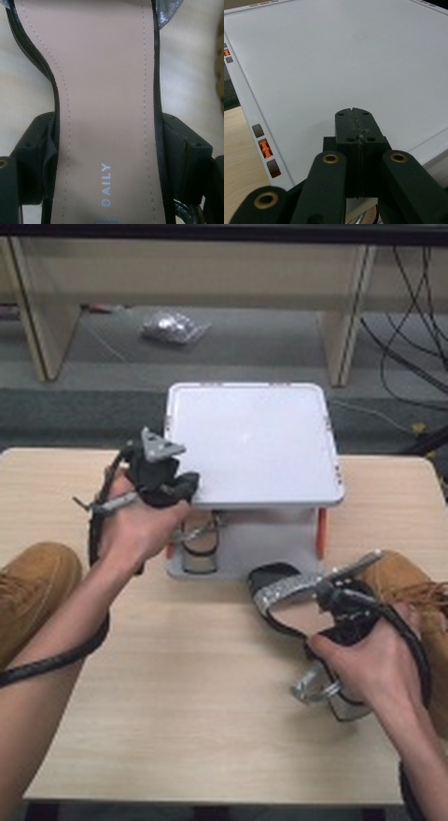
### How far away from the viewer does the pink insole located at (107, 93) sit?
about 3 in

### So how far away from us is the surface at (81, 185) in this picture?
about 3 in

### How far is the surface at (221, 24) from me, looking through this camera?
about 7 in

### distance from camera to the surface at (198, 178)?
about 3 in

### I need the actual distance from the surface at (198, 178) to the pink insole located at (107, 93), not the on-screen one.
about 2 in

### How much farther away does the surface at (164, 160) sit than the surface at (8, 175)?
about 1 in

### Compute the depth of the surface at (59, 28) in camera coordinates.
about 3 in

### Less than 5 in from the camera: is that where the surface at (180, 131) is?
yes

